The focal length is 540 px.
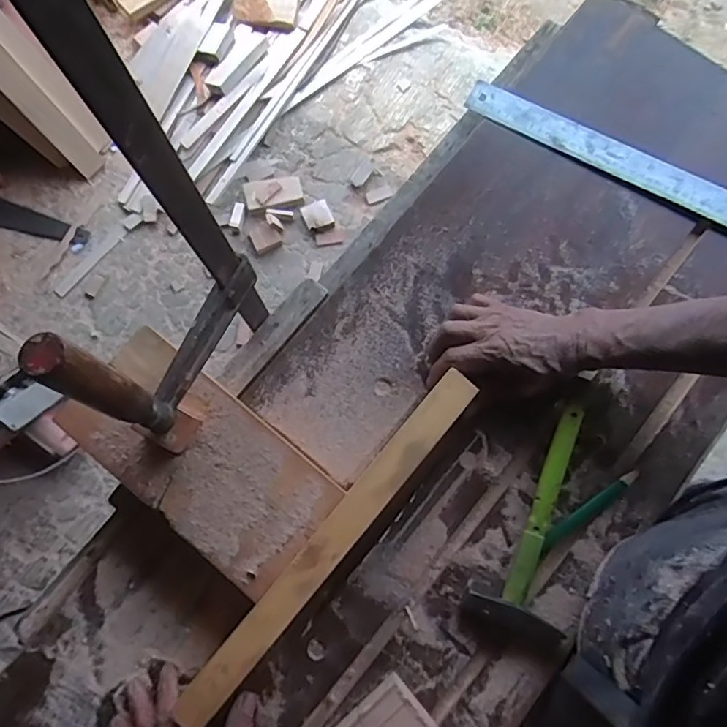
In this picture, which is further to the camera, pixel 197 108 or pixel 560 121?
pixel 197 108

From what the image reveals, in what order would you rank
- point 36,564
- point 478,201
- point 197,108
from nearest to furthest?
1. point 478,201
2. point 36,564
3. point 197,108

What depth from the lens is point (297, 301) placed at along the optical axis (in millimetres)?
562

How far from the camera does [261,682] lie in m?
0.487

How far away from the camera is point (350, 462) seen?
1.740 feet

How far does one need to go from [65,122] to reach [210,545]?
4.345ft

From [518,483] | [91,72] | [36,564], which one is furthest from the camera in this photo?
[36,564]

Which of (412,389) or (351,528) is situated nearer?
(351,528)

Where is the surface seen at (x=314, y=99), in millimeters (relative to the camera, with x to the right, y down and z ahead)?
(-135, -733, 1509)

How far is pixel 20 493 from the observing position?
130.5cm

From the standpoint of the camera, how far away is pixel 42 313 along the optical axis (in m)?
1.382

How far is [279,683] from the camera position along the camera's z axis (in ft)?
1.593

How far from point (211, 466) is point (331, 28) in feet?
4.864

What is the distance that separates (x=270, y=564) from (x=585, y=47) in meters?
0.662

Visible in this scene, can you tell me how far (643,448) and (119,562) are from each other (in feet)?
1.728

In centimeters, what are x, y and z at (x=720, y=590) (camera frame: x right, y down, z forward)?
(23.2, 14.8, 35.1)

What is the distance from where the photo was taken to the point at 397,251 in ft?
1.891

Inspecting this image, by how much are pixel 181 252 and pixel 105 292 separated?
0.216m

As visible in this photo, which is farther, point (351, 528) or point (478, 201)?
point (478, 201)

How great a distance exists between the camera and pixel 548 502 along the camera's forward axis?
504mm

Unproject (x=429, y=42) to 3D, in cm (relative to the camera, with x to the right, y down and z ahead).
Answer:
(19.0, -92.4, 157.2)

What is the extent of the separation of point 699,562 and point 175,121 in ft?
5.002

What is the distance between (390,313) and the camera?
56.4cm
